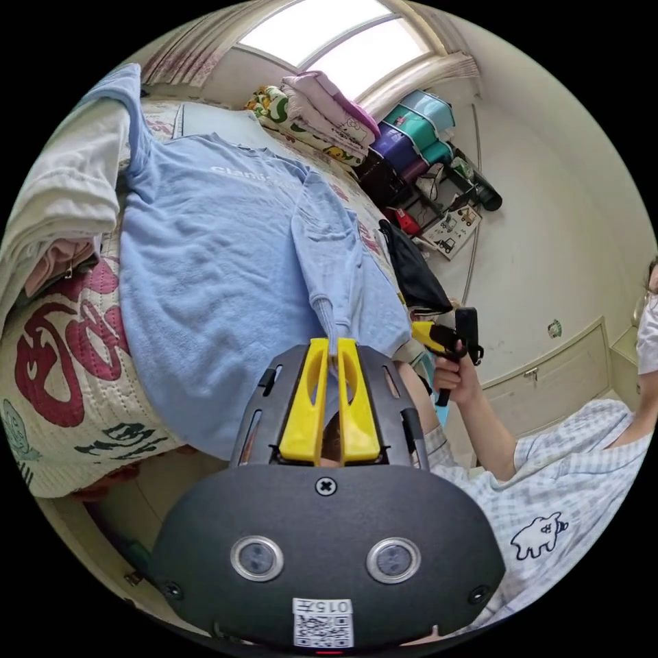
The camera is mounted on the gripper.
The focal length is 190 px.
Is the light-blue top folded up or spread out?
The light-blue top is spread out flat.
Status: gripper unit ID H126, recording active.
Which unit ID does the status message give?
The status message gives the unit ID as H126.
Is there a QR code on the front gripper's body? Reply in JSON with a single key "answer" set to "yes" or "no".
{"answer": "yes"}
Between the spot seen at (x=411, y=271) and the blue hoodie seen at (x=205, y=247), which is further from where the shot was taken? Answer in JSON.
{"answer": "spot seen at (x=411, y=271)"}
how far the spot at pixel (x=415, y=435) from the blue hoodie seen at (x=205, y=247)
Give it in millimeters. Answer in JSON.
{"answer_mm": 279}
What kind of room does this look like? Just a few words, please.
A bedroom
